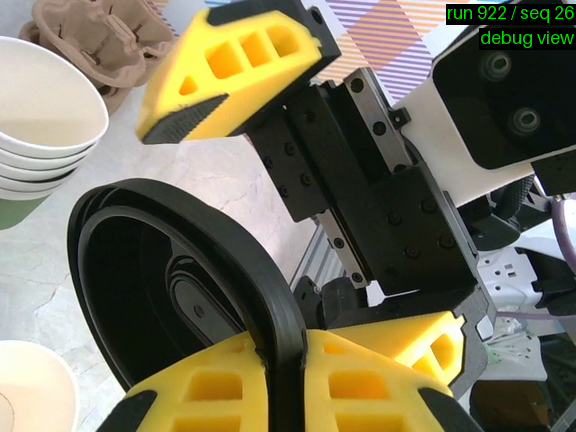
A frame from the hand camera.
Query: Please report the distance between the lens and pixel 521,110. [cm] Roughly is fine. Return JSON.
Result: {"estimate_cm": 11}
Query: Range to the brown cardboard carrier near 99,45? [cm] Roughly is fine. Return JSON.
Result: {"estimate_cm": 41}
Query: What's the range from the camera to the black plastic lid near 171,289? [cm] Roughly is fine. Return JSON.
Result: {"estimate_cm": 13}
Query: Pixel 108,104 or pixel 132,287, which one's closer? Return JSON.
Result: {"estimate": "pixel 132,287"}
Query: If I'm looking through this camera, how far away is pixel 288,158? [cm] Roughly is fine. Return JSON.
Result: {"estimate_cm": 17}
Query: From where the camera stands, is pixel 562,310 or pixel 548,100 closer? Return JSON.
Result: {"estimate": "pixel 548,100"}
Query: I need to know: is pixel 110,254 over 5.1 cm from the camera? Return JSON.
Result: {"estimate": true}
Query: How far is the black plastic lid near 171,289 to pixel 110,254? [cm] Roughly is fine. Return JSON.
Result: {"estimate_cm": 2}
